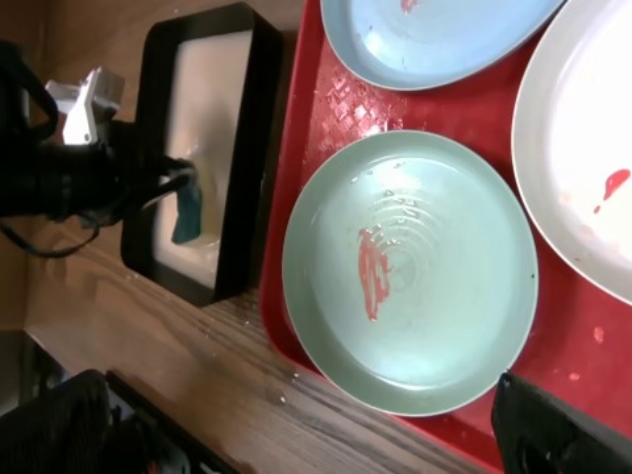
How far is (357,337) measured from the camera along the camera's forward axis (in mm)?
316

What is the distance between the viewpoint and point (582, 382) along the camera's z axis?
0.23 metres

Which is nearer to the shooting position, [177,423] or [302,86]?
[302,86]

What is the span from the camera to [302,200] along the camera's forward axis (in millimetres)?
331

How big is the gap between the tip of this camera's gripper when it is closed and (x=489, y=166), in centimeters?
19.3

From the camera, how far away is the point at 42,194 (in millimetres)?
305

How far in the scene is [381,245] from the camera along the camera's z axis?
0.30 metres

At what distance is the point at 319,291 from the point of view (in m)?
0.34

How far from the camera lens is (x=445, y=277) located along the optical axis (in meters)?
0.28

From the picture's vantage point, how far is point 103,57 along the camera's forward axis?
0.61 m

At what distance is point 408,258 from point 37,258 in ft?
2.50

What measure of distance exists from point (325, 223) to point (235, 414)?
8.34 inches

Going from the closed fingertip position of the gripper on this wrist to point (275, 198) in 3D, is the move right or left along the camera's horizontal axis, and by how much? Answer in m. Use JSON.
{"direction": "left", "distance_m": 0.030}

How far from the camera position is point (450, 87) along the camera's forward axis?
275mm

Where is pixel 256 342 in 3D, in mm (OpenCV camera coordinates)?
(-55, 97, 389)

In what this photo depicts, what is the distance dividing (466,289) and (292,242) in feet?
0.45

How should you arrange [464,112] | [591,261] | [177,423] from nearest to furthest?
1. [591,261]
2. [464,112]
3. [177,423]

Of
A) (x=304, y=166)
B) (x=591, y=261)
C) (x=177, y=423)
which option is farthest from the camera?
(x=177, y=423)

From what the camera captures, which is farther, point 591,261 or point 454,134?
point 454,134

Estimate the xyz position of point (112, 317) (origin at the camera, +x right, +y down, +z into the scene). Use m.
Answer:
(-0.280, 0.111, 0.576)

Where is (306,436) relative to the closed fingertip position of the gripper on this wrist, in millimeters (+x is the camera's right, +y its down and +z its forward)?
(-5, 129, 255)

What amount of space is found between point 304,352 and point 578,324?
19.5cm

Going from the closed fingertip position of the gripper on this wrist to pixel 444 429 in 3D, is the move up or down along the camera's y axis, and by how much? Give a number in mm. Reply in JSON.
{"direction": "down", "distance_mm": 85}

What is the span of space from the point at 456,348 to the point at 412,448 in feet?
0.26

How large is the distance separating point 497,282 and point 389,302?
7.4 cm

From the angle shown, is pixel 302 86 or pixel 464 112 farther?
pixel 302 86

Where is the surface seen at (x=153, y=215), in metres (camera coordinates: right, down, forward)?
(-0.194, -0.026, 0.501)
